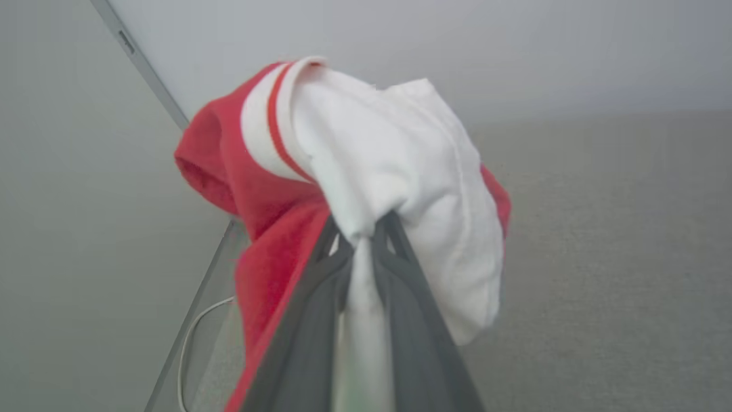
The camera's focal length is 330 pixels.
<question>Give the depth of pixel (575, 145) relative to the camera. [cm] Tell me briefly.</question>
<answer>34.6 cm, roughly.</answer>
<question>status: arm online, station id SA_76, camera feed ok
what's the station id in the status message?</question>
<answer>SA_76</answer>
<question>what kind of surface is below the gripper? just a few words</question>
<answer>a plain grey, fabric-like surface</answer>
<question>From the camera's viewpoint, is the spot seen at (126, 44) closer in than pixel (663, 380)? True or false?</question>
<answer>false</answer>
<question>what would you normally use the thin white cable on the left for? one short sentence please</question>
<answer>it's normally used to carry power or data to a device.</answer>
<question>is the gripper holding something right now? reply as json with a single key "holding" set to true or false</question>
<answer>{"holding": true}</answer>
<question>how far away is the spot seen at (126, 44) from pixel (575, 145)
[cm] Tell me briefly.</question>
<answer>Around 68.2 cm.</answer>
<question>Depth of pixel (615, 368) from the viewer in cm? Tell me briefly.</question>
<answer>Its depth is about 20.7 cm.</answer>
